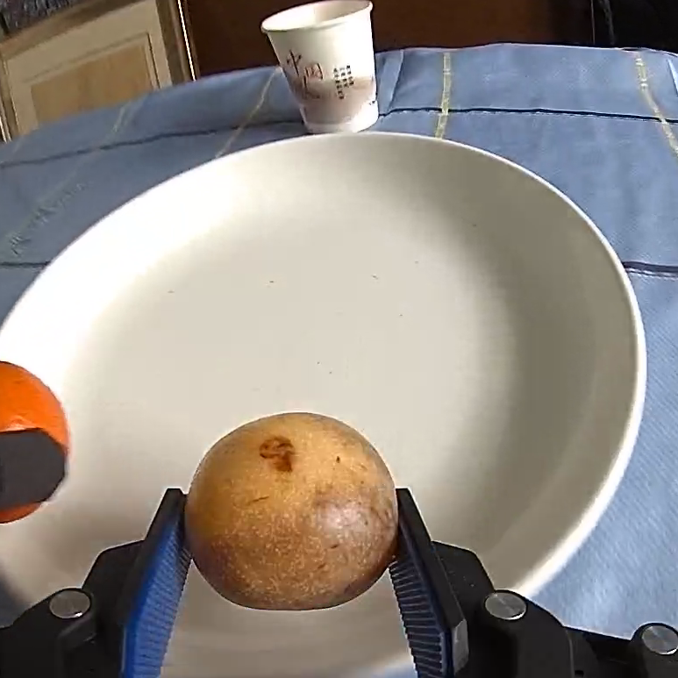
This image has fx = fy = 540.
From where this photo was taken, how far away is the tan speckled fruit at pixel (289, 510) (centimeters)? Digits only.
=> 9.6
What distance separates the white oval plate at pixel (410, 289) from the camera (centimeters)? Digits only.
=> 22.2
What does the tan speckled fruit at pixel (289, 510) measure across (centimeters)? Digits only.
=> 4.2
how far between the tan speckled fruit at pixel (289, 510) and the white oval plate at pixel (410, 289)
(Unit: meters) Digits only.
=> 0.148
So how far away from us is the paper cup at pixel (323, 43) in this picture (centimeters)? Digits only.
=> 28.8
